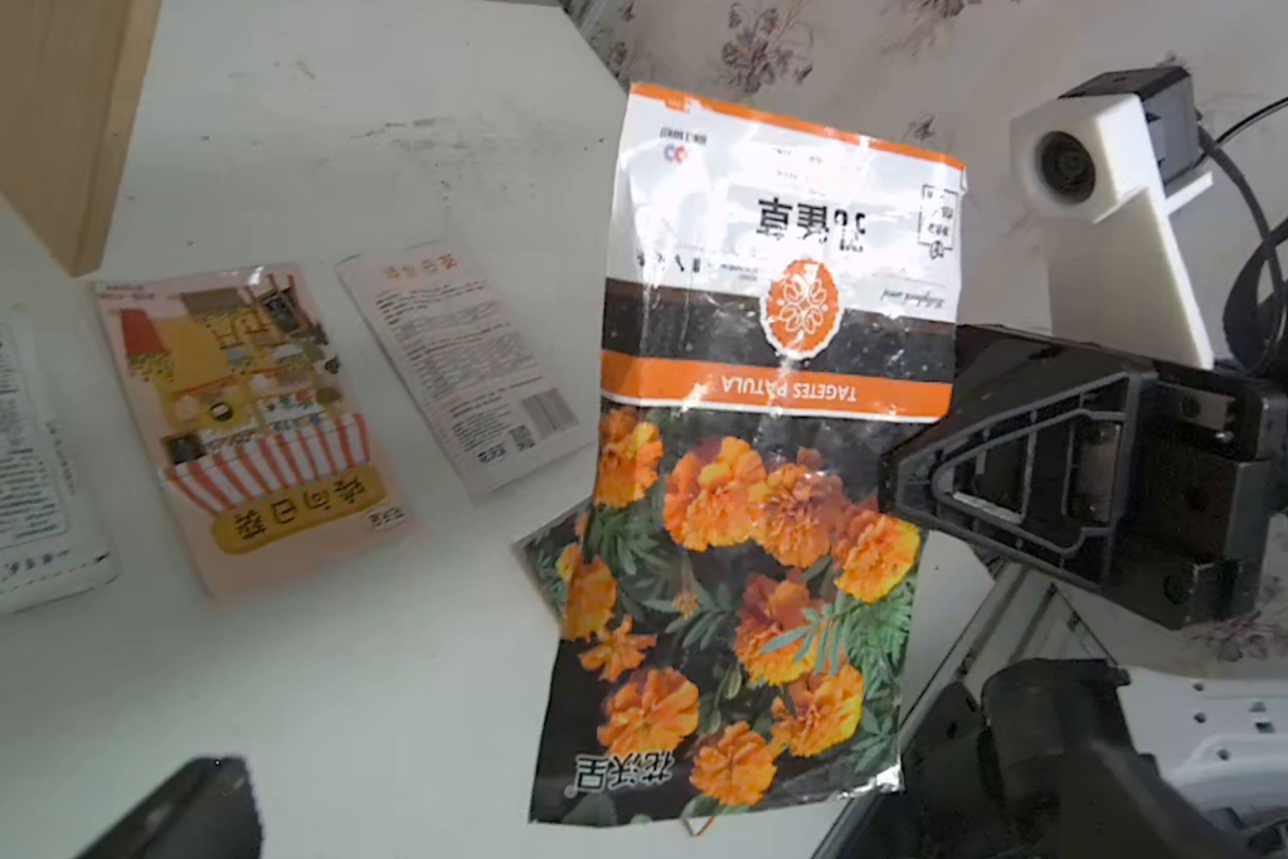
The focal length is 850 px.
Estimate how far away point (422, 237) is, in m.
0.60
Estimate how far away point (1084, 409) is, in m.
0.25
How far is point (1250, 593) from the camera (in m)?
0.25
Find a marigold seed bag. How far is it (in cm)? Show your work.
Pixel: (723, 577)
Edges: (688, 816), (788, 119)
Size in pixels = √((788 − 688)² + (816 − 119)²) = 704 px
Real size ≈ 17.5 cm
Distance from the camera = focal length × real size ÷ size in pixels = 850 × 17.5 ÷ 704 = 21.1 cm
